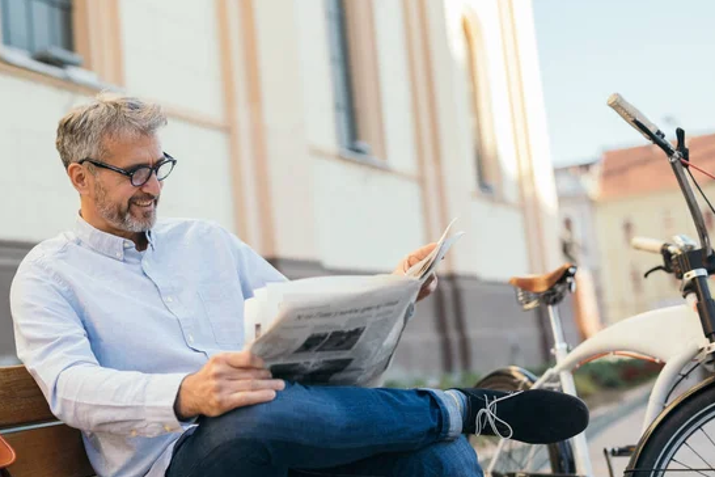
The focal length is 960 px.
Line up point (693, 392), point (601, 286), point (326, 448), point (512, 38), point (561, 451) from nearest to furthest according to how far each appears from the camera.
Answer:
point (326, 448) → point (693, 392) → point (561, 451) → point (512, 38) → point (601, 286)

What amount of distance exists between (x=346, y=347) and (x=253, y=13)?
27.6 ft

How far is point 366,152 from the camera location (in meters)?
12.4

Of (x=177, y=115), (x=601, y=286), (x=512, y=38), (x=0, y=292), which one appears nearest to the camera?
(x=0, y=292)

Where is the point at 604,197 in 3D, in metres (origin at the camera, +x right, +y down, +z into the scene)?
(14.78, -2.47, 57.48)

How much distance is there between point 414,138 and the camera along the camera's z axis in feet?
44.9

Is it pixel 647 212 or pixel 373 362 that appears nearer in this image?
pixel 373 362

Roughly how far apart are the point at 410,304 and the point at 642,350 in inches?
56.5

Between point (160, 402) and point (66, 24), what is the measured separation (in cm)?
705

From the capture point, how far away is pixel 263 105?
9.95 metres

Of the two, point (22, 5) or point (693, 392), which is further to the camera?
point (22, 5)

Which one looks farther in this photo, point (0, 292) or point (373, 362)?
point (0, 292)

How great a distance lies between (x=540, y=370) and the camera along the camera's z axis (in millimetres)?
13753

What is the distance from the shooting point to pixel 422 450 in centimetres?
241

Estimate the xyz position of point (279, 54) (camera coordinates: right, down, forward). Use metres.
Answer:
(-0.84, -1.99, 10.35)

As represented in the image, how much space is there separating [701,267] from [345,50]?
1046cm

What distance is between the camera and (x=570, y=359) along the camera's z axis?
3.72 m

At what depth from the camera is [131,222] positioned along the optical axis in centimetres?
266

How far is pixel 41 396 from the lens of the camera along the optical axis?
2463 mm

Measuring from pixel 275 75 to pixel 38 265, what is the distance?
7928mm

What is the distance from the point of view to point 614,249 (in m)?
57.0

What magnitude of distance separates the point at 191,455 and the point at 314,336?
0.43m

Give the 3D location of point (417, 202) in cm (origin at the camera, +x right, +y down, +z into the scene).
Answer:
(83, -50, 1337)
